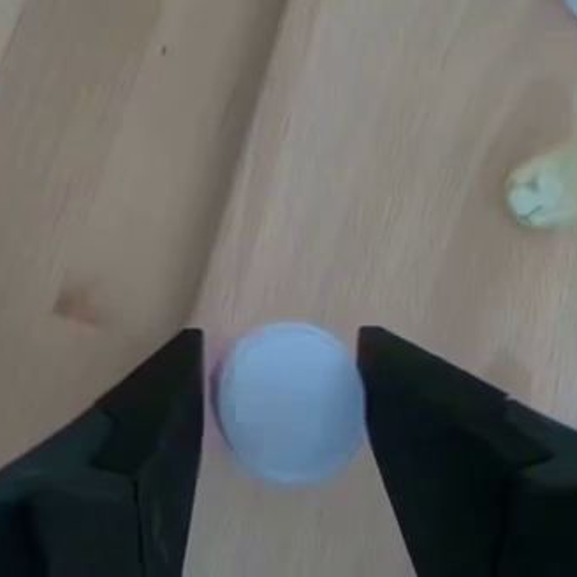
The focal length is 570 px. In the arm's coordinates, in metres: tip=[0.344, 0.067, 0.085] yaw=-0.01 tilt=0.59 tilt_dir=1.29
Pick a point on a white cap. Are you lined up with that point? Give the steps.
White cap: pixel (289, 386)
Going straight down, the gripper lands at: (291, 354)
Gap right in the picture ~ -0.004 m
Gap up in the picture ~ -0.005 m
Picture right, in the arm's axes = (cos(yaw), sin(yaw)) = (cos(-0.01), sin(-0.01)) = (1.000, -0.010)
Picture up, in the arm's axes = (-sin(yaw), cos(yaw)) = (0.010, 1.000)
Move = gap right * picture right + gap up * picture up = -0.004 * (1.000, -0.010) + (-0.005) * (0.010, 1.000) = (-0.004, -0.005) m
Target = tip + move = (0.344, 0.067) + (-0.004, -0.005) = (0.340, 0.062) m
Distance to move = sqrt((-0.004)**2 + (-0.005)**2) = 0.006 m
Lined up (within 0.02 m)? 0.006 < 0.02, so yes
